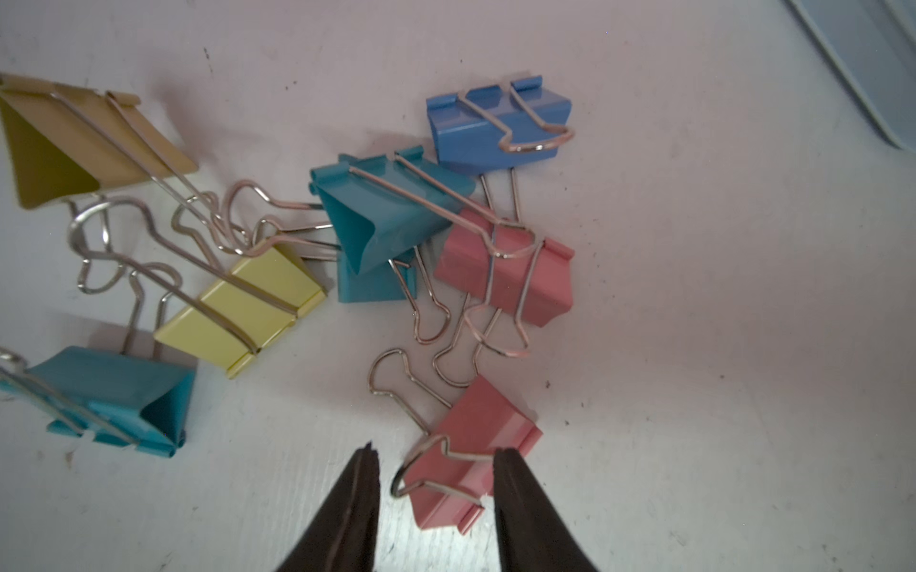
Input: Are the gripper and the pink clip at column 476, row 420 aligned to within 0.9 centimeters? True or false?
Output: false
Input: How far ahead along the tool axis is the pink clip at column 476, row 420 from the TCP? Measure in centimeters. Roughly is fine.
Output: 3 centimeters
